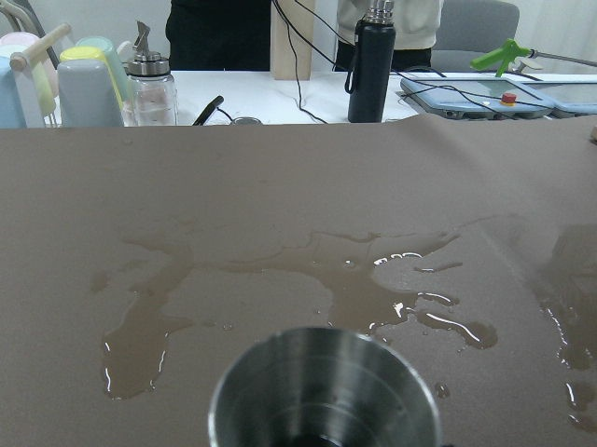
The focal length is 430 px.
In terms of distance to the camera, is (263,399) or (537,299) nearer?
(263,399)

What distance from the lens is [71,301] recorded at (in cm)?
27.3

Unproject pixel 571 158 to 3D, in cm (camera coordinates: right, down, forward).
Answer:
(32.7, -8.1, 52.0)

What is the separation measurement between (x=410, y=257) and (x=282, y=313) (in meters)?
0.12

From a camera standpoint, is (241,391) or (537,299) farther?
(537,299)

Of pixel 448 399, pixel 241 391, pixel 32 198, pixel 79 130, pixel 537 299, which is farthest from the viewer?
pixel 79 130

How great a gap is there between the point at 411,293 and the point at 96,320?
0.20 meters

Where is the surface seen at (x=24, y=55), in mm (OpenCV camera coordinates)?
(-315, -196, 495)

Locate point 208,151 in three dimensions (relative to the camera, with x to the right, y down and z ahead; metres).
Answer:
(-0.099, -0.082, 0.475)

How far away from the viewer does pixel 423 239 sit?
0.35 metres

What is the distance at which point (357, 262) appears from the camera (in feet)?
1.06

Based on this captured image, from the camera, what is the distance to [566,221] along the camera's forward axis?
15.49 inches

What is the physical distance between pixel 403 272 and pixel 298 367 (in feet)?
0.72

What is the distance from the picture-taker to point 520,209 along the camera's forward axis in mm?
407

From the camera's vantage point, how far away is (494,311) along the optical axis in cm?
28.8

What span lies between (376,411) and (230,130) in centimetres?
46.3

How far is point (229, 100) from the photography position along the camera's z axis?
3.139ft

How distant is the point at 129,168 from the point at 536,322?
375mm

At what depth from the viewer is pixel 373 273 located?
0.31 meters

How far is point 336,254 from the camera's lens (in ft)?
1.08

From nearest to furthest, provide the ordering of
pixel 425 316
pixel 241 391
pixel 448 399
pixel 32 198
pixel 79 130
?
pixel 241 391 → pixel 448 399 → pixel 425 316 → pixel 32 198 → pixel 79 130

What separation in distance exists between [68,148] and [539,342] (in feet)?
1.52

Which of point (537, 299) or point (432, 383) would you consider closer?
point (432, 383)
